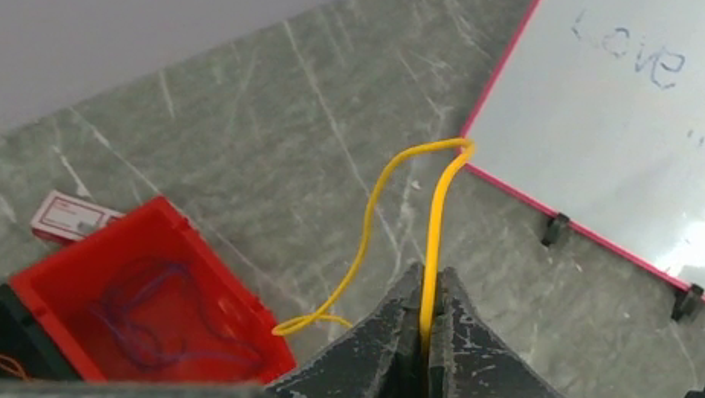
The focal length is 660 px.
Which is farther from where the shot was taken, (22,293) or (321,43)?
(321,43)

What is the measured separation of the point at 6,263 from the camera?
1.942 ft

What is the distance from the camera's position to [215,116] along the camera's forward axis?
27.24 inches

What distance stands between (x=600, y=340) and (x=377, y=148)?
0.977 ft

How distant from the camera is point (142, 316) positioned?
1.889 ft

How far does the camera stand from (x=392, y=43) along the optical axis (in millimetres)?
776

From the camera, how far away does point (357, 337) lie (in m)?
0.098

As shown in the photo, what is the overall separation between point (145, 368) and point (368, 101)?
34.6 cm

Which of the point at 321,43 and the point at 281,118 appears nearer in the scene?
the point at 281,118

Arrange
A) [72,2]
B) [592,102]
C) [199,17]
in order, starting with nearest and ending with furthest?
1. [72,2]
2. [592,102]
3. [199,17]

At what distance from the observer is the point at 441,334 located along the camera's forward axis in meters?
0.099

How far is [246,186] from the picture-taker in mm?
655

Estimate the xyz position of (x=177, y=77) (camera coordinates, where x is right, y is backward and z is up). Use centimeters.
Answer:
(-17.5, -71.0, 12.5)

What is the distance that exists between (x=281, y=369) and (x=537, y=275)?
0.270m

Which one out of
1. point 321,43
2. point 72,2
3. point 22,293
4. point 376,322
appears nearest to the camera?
point 376,322

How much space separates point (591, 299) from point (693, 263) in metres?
0.108

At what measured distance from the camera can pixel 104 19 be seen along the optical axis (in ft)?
2.057

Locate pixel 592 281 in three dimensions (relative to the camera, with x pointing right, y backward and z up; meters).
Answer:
(0.246, -0.646, -0.085)

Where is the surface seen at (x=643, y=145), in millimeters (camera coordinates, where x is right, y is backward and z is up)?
(290, -622, 53)

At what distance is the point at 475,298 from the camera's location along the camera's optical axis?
0.621 m

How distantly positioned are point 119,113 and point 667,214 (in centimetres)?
54.7

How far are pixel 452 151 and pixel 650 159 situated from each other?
207 mm
